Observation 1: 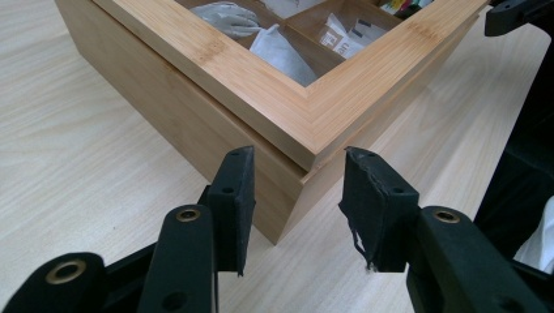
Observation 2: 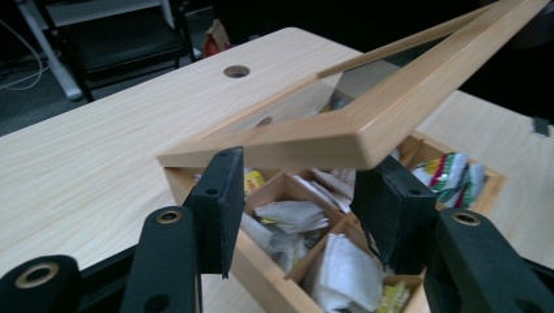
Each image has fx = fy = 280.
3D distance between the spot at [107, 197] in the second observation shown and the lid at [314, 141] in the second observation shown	32.0 cm
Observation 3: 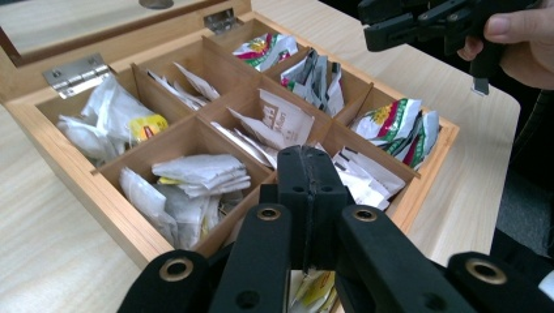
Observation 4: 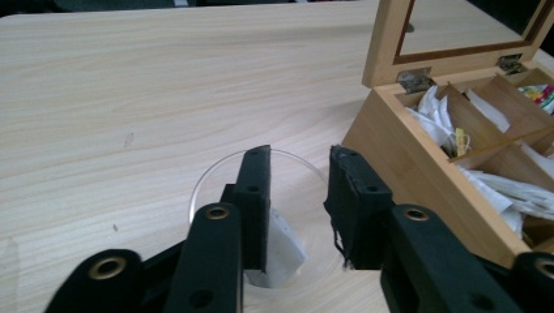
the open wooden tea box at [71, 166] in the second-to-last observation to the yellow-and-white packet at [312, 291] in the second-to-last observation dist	14.7 cm
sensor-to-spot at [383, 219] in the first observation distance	7.4 cm
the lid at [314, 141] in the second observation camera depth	8.8 cm
